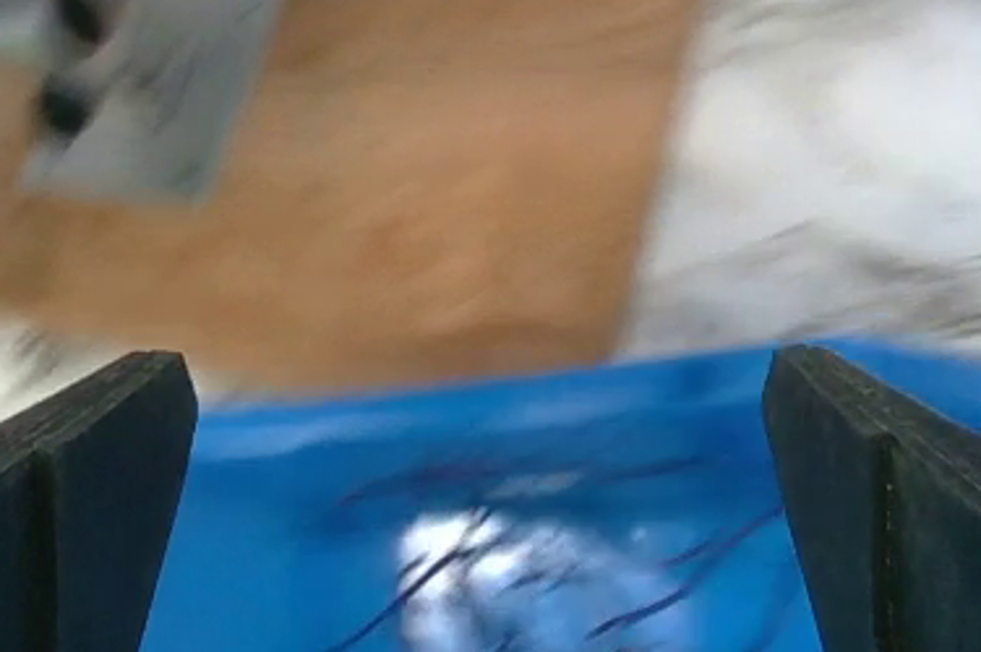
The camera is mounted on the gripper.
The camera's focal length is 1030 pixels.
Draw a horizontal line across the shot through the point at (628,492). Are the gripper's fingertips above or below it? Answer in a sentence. The gripper's fingertips appear above the point at (628,492) in the shot.
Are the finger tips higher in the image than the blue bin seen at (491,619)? Yes.
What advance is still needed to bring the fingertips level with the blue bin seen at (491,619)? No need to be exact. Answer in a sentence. Measured along the approach axis, the fingertips are short of the blue bin seen at (491,619) by 3cm.
